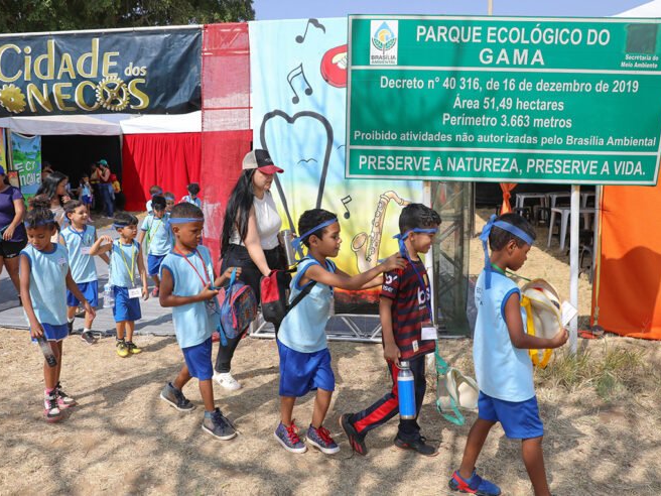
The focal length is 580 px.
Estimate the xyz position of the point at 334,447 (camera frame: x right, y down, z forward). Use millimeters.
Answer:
(22, 1282, 3758)

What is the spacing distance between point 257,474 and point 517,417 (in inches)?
63.0

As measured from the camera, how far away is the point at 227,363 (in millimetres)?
4942

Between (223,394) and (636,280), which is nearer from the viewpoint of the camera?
(223,394)

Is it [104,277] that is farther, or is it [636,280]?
[104,277]

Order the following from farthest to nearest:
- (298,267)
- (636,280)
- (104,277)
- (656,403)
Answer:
(104,277) > (636,280) > (656,403) > (298,267)

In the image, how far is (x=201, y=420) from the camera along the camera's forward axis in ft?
14.0

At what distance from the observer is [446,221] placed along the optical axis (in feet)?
19.8

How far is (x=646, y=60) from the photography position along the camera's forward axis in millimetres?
4754

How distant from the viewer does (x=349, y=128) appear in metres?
4.76

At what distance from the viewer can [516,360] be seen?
9.71 feet

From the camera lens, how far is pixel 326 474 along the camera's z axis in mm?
3573

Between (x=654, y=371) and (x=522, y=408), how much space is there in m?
2.95

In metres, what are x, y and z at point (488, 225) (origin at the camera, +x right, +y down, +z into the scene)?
(0.82, -0.12, 3.05)

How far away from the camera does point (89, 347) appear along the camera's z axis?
6043mm

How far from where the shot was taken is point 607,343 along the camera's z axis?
19.6 feet

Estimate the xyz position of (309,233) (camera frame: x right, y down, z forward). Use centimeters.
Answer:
(-12, -9, 342)

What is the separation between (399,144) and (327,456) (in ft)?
8.20

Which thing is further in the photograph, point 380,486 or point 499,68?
point 499,68

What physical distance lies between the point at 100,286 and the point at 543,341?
7.64 m

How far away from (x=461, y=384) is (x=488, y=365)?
143 centimetres

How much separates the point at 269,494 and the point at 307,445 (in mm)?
594

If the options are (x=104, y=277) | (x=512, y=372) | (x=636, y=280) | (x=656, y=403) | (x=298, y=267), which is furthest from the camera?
(x=104, y=277)
